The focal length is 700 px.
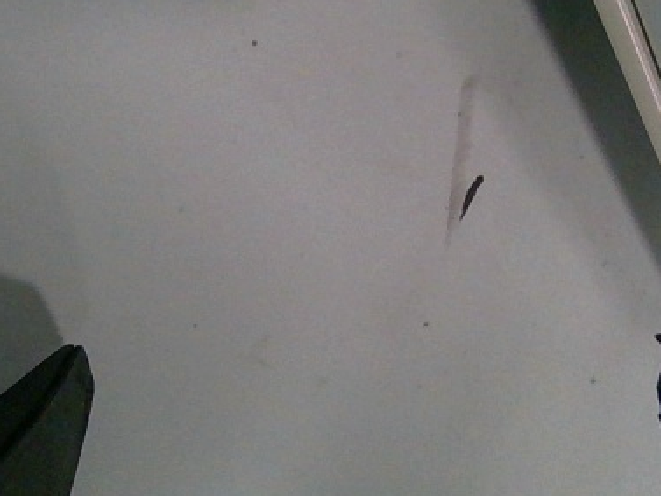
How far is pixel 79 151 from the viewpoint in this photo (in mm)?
97

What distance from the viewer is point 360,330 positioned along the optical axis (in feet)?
0.485

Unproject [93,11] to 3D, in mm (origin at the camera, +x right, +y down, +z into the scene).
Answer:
(-34, -34, 96)

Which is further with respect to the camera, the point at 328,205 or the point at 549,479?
the point at 549,479

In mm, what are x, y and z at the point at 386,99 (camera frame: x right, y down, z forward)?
(12, -31, 146)

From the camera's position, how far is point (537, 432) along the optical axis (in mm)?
214

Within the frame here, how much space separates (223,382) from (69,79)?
57 mm

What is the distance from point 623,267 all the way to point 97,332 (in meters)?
0.205

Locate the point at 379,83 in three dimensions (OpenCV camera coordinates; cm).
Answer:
(1.0, -3.4, 14.4)

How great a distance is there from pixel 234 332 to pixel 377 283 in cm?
3.9

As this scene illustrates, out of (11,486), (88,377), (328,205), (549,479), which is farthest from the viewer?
(549,479)

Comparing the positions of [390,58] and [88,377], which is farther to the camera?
[390,58]

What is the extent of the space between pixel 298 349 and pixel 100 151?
0.182ft

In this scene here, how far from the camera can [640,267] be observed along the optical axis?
0.876 ft

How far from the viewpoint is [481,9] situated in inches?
6.65

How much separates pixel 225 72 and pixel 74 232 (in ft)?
0.120

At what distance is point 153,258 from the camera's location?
0.108 meters

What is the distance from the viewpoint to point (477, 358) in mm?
185

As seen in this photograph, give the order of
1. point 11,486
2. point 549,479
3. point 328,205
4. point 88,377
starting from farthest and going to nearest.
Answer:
point 549,479 > point 328,205 > point 88,377 > point 11,486

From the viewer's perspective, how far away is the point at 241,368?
4.91 inches

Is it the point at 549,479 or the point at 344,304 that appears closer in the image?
the point at 344,304

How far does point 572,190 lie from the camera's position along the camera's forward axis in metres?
0.217

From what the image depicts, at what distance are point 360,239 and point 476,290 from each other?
0.049 m
